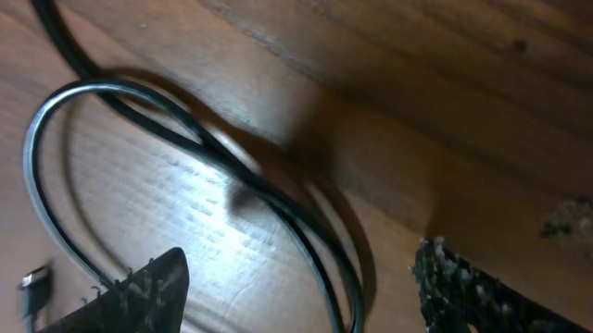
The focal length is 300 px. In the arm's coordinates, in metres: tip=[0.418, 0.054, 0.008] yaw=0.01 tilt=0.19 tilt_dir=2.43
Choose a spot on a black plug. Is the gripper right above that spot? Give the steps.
Black plug: at (35, 286)
Spot straight below the gripper: (300, 246)
Offset right in the picture ~ -0.130 m
Offset up in the picture ~ -0.038 m
Picture right, in the arm's axes = (cos(yaw), sin(yaw)) = (cos(0.01), sin(0.01)) = (1.000, 0.010)
Picture up, in the arm's axes = (-sin(yaw), cos(yaw)) = (-0.010, 1.000)
Move = offset right * picture right + offset up * picture up = -0.130 * (1.000, 0.010) + (-0.038) * (-0.010, 1.000) = (-0.130, -0.039) m
Target = tip + move = (0.418, 0.054) + (-0.130, -0.039) = (0.288, 0.015) m
Length of the move = sqrt((-0.130)**2 + (-0.039)**2) = 0.136 m
Lined up (within 0.02 m)? 0.136 >= 0.02, so no
